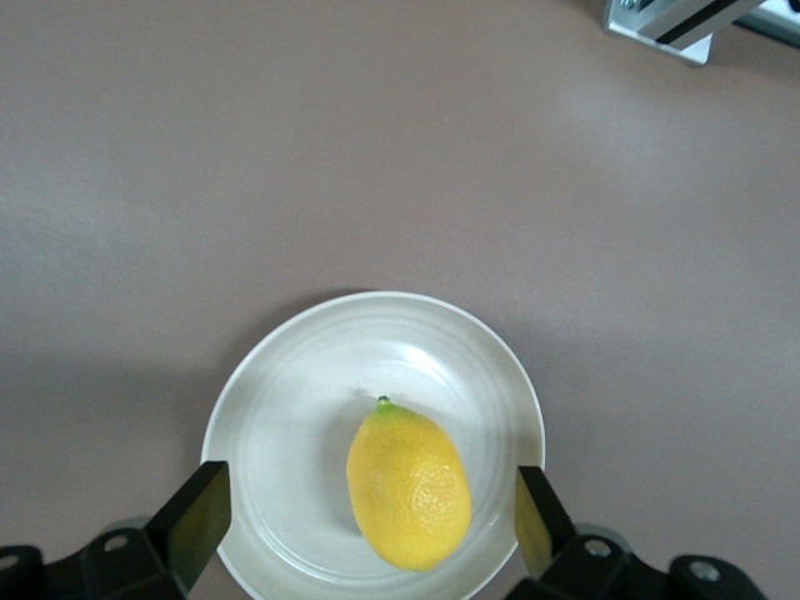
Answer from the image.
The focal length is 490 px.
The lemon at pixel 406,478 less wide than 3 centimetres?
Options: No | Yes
No
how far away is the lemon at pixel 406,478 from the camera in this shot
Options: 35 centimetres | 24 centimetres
24 centimetres
